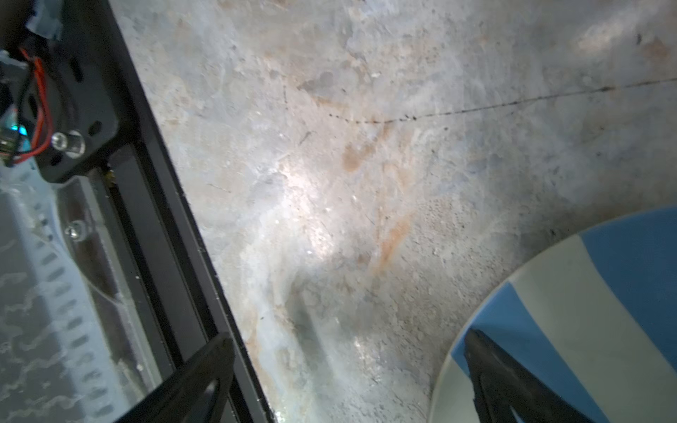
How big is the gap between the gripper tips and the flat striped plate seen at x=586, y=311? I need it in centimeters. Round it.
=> 9
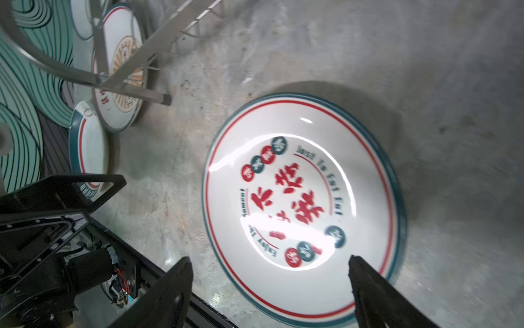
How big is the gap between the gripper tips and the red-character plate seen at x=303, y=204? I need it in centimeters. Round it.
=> 10
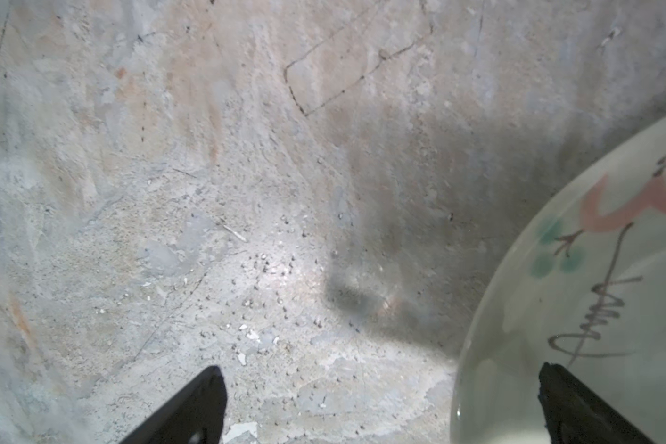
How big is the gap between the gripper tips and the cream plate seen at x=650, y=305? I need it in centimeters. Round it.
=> 9
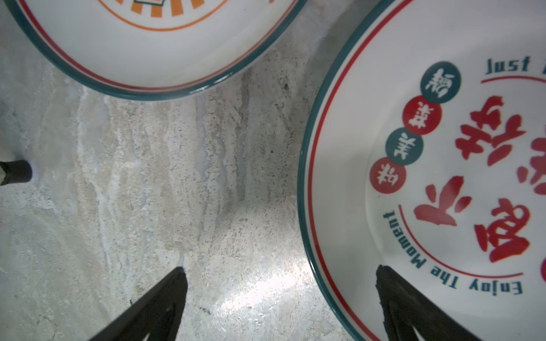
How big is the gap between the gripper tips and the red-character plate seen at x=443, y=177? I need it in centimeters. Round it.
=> 10
